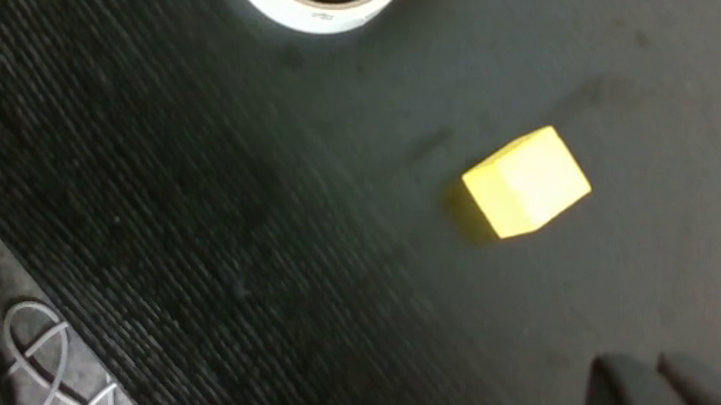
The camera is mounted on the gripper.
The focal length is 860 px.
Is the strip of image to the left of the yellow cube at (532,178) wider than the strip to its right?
yes
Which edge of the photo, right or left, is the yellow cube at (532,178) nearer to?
right
